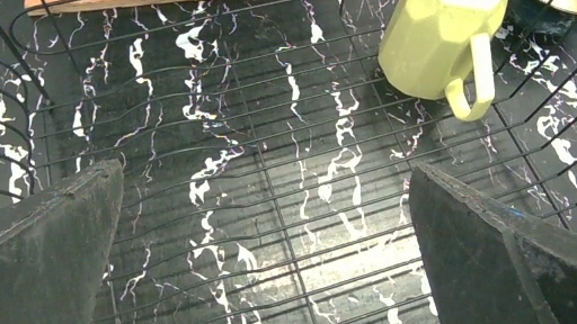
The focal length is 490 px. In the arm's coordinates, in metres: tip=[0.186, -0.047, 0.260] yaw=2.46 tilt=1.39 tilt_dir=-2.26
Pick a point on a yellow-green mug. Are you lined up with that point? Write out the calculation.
Yellow-green mug: pixel (434, 22)
Spot straight below the gripper: (258, 300)
Gap right in the image ≈ 0.125 m
Gap up in the image ≈ 0.176 m
Image right, in the arm's axes = (cos(yaw), sin(yaw)) = (cos(2.46), sin(2.46)) = (-0.777, 0.630)
Image up, in the arm's axes = (-sin(yaw), cos(yaw)) = (-0.630, -0.777)
Move = gap right · image right + gap up · image up = 0.125 · (-0.777, 0.630) + 0.176 · (-0.630, -0.777) = (-0.208, -0.058) m
New position = tip + move = (0.186, -0.047) + (-0.208, -0.058) = (-0.022, -0.105) m
Length of the move = √((-0.208)² + (-0.058)²) = 0.216 m
Lined up (within 0.02 m)? 0.216 ≥ 0.02, so no
